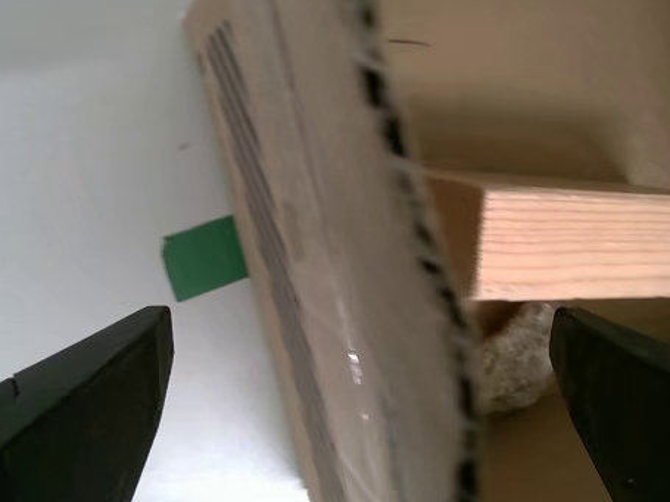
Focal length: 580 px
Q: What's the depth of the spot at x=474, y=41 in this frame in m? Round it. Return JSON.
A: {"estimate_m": 0.24}
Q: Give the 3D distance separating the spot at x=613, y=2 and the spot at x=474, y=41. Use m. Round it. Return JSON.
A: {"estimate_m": 0.07}
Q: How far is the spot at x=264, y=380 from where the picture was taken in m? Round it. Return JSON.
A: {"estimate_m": 0.23}
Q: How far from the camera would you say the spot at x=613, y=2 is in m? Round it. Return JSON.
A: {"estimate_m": 0.26}
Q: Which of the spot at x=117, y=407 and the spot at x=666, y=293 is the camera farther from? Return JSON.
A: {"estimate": "spot at x=666, y=293"}
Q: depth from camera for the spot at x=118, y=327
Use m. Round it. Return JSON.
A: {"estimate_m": 0.09}
